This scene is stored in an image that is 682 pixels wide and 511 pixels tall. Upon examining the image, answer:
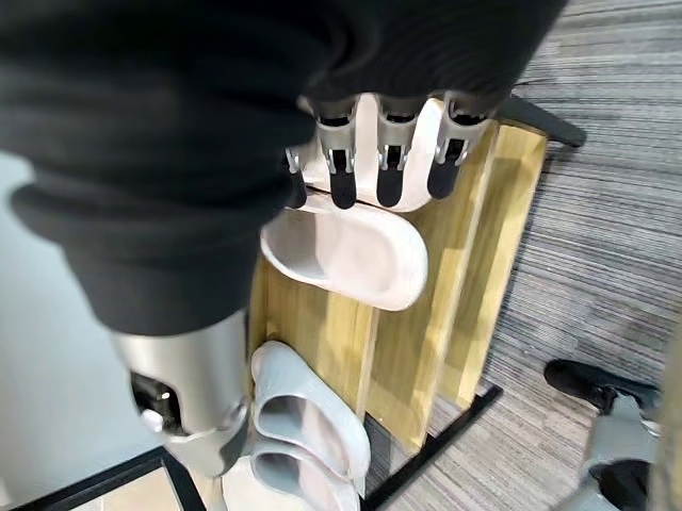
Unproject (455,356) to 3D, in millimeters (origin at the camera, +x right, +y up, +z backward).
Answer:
(263, -170, -675)

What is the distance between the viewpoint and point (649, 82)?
460 mm

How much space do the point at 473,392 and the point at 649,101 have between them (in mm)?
546

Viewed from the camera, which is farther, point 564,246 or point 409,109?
point 564,246

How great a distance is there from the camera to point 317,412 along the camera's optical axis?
41.9 cm

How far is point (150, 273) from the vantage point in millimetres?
54

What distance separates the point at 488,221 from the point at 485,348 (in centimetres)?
24.2

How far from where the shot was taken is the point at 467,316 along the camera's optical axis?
0.648 m

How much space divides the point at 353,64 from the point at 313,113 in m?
0.061

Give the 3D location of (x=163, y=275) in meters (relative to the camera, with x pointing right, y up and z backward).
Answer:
(-0.026, -0.001, -0.054)

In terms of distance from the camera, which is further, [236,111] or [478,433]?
[478,433]

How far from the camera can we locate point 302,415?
1.437 feet

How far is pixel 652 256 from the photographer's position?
1.616 ft

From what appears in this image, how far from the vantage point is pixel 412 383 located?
0.515 metres

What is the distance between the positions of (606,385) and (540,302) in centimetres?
16.0

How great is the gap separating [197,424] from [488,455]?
2.776 ft

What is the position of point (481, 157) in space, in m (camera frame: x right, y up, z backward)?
(0.194, 0.143, -0.417)

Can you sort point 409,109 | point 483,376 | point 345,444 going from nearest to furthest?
1. point 409,109
2. point 345,444
3. point 483,376

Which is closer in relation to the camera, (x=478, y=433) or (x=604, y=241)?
(x=604, y=241)

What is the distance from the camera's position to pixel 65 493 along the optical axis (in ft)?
1.355

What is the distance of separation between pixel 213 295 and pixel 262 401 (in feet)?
1.273

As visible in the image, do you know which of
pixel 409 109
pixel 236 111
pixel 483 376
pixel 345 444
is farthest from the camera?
pixel 483 376

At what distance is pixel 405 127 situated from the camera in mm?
132
